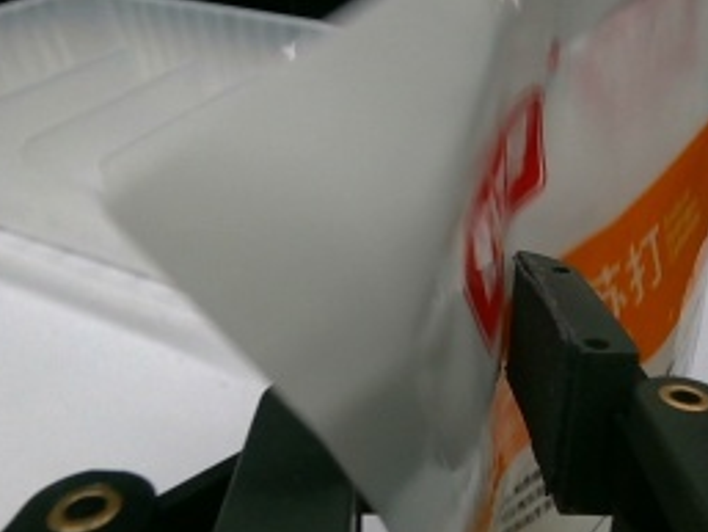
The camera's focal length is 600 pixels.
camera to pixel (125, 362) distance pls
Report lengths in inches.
10.4 inches
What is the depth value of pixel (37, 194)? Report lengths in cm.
29.8 centimeters
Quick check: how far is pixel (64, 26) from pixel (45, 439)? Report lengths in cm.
26.8 centimeters
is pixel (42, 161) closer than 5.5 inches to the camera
no
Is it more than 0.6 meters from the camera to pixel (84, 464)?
no
